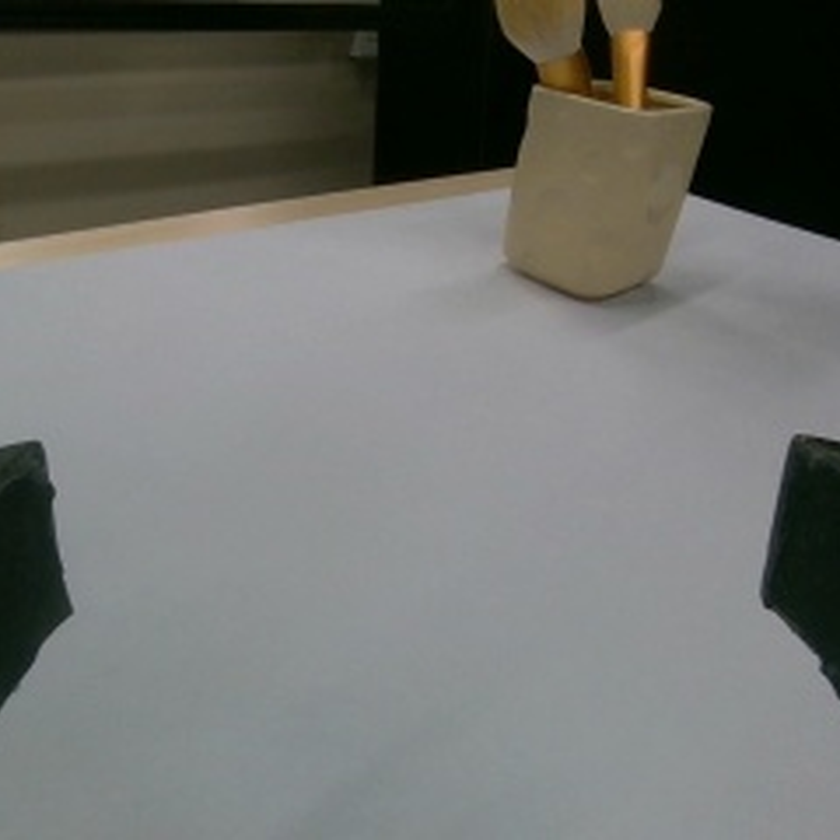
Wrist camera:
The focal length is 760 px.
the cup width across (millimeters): 97
